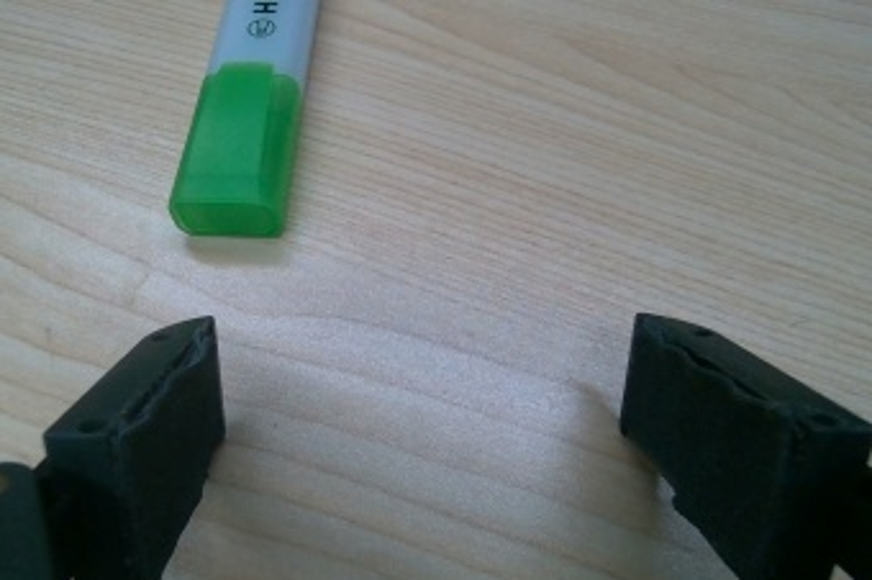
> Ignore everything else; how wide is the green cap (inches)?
0.9
